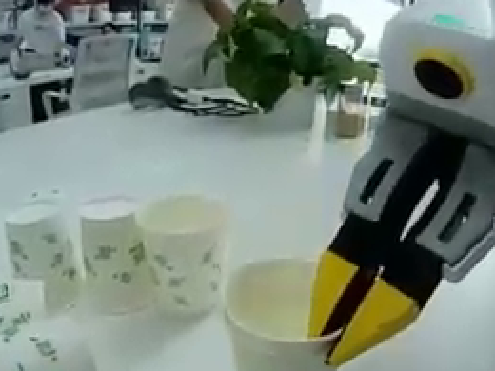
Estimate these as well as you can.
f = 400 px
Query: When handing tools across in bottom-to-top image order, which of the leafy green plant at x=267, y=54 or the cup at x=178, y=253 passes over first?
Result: The cup.
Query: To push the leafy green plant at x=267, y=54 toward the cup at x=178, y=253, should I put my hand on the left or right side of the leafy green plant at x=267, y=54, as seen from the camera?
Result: Right.
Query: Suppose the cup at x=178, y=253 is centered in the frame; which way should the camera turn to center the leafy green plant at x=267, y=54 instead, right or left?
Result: Right.
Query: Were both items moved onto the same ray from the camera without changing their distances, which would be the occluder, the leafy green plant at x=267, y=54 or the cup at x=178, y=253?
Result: The cup.
